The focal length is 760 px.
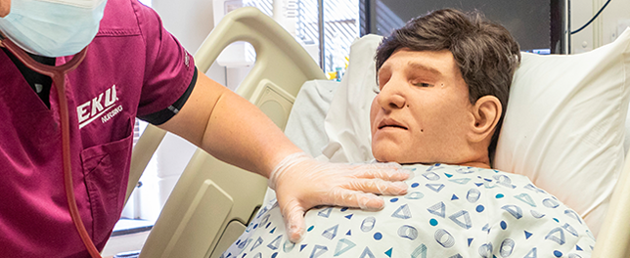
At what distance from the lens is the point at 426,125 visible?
1.43m

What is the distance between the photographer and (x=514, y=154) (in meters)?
1.47

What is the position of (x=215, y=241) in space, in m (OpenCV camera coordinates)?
(-0.22, 0.25, 1.71)

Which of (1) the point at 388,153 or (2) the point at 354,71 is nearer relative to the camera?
(1) the point at 388,153

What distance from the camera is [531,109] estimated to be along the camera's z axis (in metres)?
1.47

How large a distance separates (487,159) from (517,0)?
684mm

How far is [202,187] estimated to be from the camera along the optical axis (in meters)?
1.68

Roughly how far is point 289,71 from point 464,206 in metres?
0.84

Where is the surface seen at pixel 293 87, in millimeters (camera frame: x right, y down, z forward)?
(-55, -108, 1980)

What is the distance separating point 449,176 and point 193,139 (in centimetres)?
52

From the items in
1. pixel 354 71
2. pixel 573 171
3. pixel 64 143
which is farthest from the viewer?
pixel 354 71

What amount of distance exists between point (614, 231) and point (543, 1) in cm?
130

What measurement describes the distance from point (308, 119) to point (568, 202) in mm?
670

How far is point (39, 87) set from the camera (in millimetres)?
1151

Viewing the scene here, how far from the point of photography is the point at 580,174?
4.63 feet

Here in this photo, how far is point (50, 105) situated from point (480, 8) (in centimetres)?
132

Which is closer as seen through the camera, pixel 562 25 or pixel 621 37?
pixel 621 37

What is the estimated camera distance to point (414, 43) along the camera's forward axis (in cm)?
148

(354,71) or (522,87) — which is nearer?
(522,87)

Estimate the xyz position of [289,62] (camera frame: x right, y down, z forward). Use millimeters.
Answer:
(-67, -173, 1965)

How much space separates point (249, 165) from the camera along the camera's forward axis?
1.49m

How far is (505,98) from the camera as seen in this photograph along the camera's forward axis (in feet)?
4.95

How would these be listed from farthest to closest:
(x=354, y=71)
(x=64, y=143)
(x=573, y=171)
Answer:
(x=354, y=71), (x=573, y=171), (x=64, y=143)
